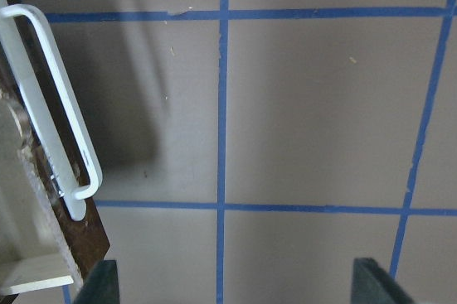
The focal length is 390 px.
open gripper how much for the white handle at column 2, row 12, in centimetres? 3.8 cm.
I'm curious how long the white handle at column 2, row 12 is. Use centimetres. 16.5 cm.
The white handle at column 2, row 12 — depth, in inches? 11.6 in.
